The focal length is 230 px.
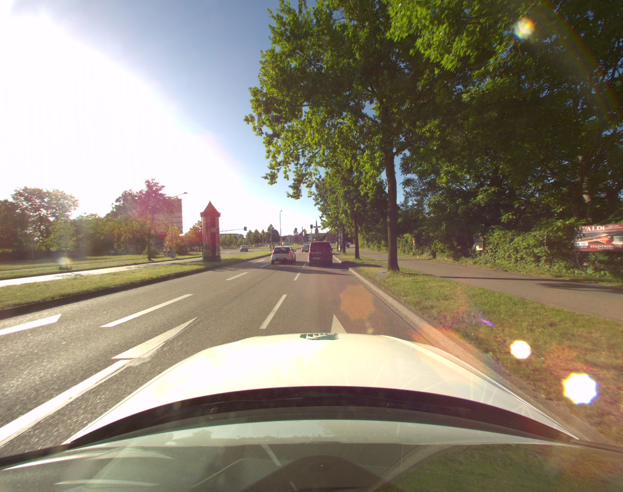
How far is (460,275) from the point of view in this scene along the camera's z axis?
378 inches

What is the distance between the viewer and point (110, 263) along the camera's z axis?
28817 mm

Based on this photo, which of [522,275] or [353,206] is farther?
[353,206]

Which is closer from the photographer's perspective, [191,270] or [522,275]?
[522,275]

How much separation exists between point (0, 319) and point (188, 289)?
4.06 metres

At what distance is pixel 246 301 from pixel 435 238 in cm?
1344

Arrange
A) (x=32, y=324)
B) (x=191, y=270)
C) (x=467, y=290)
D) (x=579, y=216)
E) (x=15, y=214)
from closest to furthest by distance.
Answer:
1. (x=32, y=324)
2. (x=467, y=290)
3. (x=579, y=216)
4. (x=191, y=270)
5. (x=15, y=214)

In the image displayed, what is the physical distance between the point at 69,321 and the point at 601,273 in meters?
14.5

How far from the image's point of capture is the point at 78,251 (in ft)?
215

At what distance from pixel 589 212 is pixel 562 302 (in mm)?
6963

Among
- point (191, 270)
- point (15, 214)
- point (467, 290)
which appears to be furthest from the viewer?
point (15, 214)

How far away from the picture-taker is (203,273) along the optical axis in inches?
517

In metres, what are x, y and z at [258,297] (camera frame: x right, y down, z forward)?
(-1.75, 1.57, 7.03)

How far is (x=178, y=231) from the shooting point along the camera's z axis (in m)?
59.0

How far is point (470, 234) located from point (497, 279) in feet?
18.9

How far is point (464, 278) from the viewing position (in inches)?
350

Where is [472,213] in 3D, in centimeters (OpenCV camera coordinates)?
(974, -193, 1452)

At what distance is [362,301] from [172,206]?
3433 centimetres

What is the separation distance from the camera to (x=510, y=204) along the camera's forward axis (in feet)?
39.1

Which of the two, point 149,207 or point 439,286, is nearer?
point 439,286

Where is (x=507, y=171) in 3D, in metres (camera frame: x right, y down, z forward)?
(5.29, -1.98, 6.44)

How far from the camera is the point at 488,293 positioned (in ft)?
19.7

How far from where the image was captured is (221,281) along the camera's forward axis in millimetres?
10174
